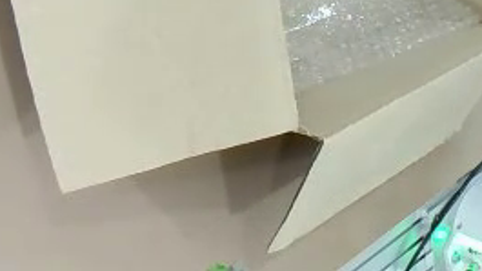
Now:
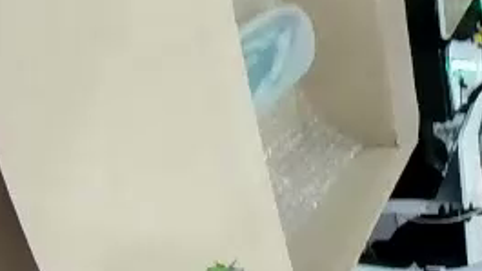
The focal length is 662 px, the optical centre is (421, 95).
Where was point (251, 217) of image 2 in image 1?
out of view
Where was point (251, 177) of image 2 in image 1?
out of view
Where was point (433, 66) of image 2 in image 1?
out of view
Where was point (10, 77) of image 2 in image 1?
out of view
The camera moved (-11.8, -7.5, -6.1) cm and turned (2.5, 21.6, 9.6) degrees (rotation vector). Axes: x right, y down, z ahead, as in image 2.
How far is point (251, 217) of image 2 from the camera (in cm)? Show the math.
In image 1: out of view, so can't triangulate
Depth by eye ~ 32.5 cm
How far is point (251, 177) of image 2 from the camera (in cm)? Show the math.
In image 1: out of view, so can't triangulate
Depth by eye ~ 32.4 cm
